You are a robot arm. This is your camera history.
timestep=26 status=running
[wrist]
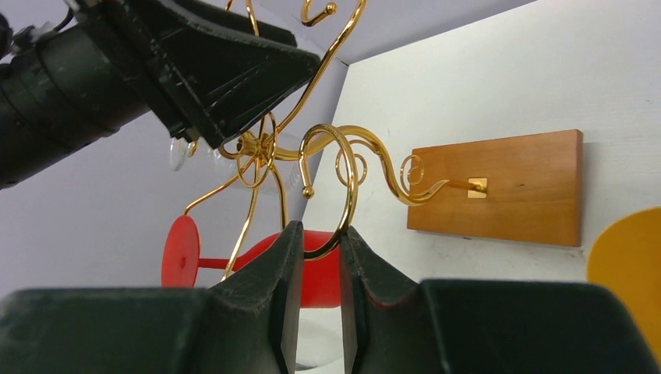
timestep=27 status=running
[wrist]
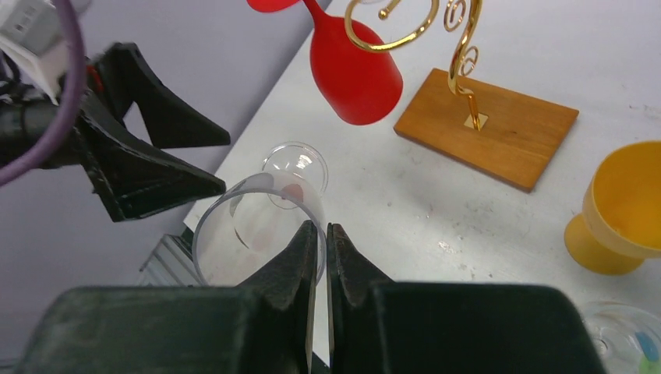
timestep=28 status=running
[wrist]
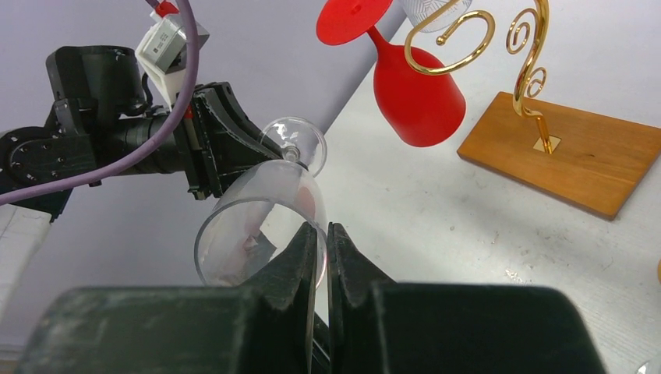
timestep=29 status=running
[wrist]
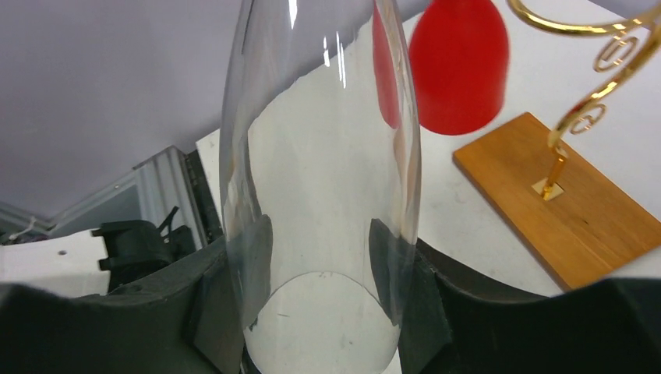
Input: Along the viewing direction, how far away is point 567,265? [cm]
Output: Point 567,265 is at a depth of 35.7 cm.
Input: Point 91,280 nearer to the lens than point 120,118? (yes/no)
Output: yes
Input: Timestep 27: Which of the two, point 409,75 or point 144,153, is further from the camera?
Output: Depth comparison of point 409,75 and point 144,153: the farther is point 409,75.
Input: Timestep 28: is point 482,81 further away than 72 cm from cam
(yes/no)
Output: no
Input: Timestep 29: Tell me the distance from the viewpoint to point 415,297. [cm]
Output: The camera's distance to point 415,297 comes out to 10.6 cm.
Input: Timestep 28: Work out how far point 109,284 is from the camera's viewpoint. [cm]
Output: Point 109,284 sits 61.4 cm from the camera.
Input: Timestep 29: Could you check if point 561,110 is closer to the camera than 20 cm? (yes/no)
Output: no
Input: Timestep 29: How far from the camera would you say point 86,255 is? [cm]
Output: In camera coordinates, point 86,255 has a depth of 34.8 cm.
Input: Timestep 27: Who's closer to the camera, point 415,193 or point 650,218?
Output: Weighing point 415,193 against point 650,218 for camera distance, the nearer is point 650,218.
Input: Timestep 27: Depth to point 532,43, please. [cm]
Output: Point 532,43 lies at roughly 50.0 cm from the camera.
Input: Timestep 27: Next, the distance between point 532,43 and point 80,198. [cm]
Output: As the crow flies, point 532,43 to point 80,198 is 75.1 cm.
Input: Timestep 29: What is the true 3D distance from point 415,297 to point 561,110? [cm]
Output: Straight-line distance, point 415,297 to point 561,110: 49.1 cm.
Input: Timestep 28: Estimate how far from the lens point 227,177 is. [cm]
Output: Relative to the camera, point 227,177 sits at a depth of 31.6 cm.
